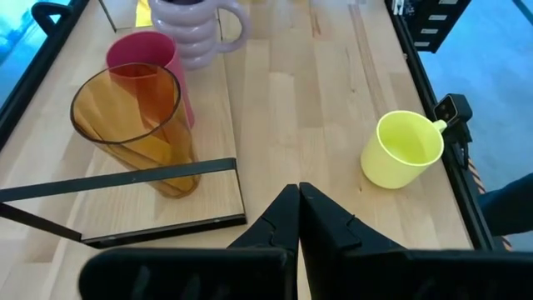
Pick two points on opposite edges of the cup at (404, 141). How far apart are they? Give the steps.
Real size ≈ 11.2 cm
Edge pixels: (391, 188), (413, 112)
Size in the image = √((413 − 391)² + (188 − 112)²) = 79 px
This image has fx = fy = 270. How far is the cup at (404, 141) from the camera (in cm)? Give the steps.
Depth = focal length × real size / size in the image = 270 × 11.2 / 79 = 38.3 cm
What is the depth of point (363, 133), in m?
0.462
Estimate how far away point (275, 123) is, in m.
0.466
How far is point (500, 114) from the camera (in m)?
1.683
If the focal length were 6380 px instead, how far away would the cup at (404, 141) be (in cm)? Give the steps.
Depth = focal length × real size / size in the image = 6380 × 11.2 / 79 = 904.5 cm
